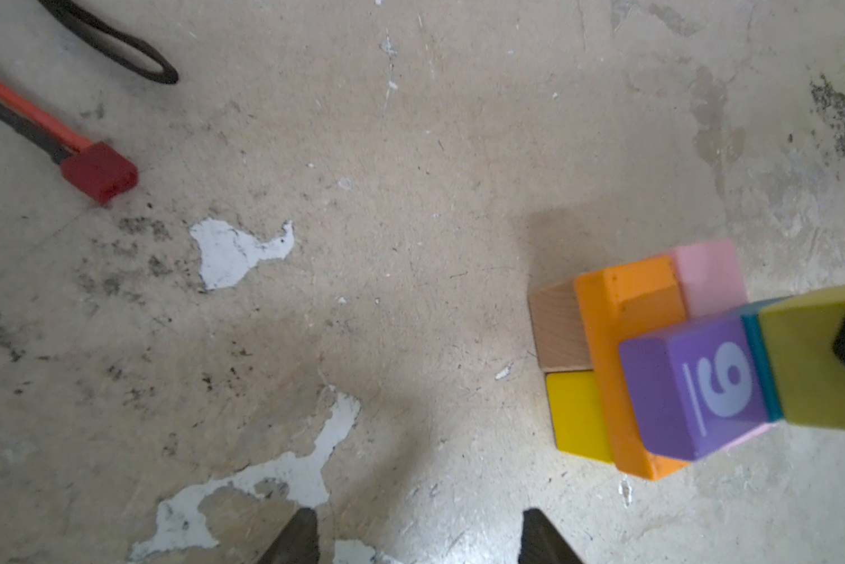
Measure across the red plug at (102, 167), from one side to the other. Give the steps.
True size ≈ 1.4 cm
Opposite edges: (84, 192), (115, 151)
Size in the image = √((115 - 84)² + (192 - 151)²) = 51 px
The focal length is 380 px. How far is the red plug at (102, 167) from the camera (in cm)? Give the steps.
Depth = focal length × true size / size in the image = 380 × 1.4 / 51 = 10.4 cm
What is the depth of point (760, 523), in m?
0.177
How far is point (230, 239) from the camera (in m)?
0.120
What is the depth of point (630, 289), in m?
0.111
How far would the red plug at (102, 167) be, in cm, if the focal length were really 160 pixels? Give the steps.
Depth = focal length × true size / size in the image = 160 × 1.4 / 51 = 4.4 cm
